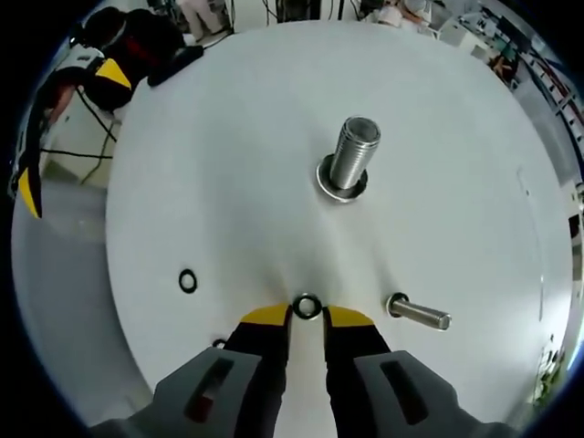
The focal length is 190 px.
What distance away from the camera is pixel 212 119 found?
0.16 m

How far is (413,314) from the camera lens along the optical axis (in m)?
0.09

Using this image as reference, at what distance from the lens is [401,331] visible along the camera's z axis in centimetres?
11.3

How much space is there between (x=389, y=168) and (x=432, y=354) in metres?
0.17

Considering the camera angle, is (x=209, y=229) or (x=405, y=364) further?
(x=209, y=229)

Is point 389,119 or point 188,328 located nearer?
point 188,328

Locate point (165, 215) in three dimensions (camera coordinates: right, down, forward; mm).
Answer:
(-114, -6, 138)

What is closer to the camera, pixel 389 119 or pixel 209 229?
pixel 209 229

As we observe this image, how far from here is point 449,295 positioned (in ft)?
0.38

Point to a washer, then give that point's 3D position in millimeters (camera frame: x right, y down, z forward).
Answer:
(307, 305), at (5, 55, 121)

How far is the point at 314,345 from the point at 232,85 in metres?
0.27

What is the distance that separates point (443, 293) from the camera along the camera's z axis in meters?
0.12

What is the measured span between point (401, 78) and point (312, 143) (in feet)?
0.60

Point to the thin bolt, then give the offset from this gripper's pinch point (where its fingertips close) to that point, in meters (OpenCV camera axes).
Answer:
(418,312), offset (0.060, -0.014, -0.044)

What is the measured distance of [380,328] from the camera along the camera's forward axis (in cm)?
11.5

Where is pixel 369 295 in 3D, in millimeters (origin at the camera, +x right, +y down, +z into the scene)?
(48, 50, 121)

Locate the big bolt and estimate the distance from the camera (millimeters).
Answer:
[351, 154], 86 millimeters

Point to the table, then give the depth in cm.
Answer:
[228,136], 15.4 cm

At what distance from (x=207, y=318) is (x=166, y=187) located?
118 millimetres

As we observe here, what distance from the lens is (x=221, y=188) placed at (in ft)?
0.47

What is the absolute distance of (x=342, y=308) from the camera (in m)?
0.10
